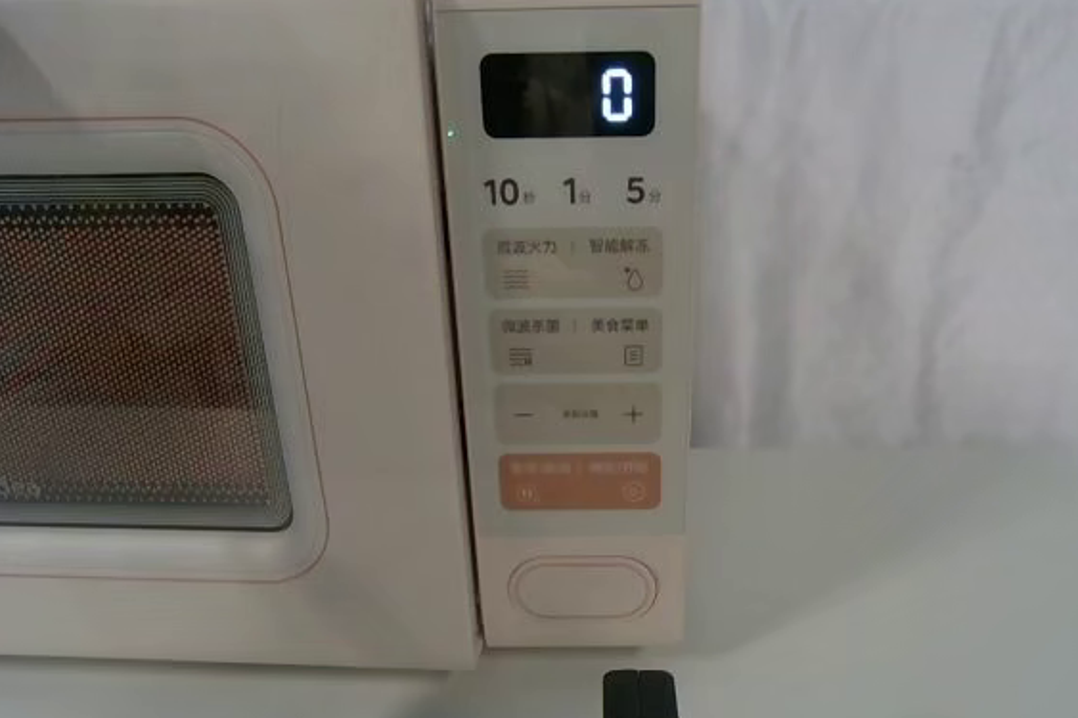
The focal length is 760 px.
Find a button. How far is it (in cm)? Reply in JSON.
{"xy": [552, 586], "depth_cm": 29.0}
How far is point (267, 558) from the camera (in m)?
0.29
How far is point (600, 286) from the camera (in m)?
0.25
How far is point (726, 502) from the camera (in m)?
0.45
